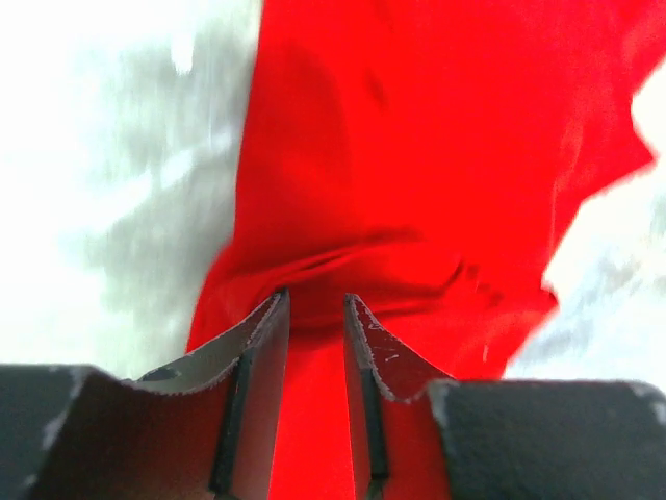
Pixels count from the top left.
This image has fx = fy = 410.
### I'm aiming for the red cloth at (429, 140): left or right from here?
Right.

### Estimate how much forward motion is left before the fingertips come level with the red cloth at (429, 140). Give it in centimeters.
Approximately 8.0 centimeters.

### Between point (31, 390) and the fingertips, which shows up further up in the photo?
The fingertips.

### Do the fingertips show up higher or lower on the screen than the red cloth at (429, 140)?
Lower.

